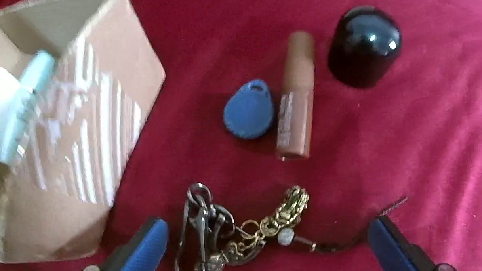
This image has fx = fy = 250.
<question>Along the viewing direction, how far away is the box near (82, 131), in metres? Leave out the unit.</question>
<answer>0.080</answer>
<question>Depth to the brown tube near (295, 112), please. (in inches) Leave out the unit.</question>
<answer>4.7</answer>
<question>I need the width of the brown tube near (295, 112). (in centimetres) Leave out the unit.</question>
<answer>1.6</answer>
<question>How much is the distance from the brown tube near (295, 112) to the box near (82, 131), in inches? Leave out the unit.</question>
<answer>3.8</answer>
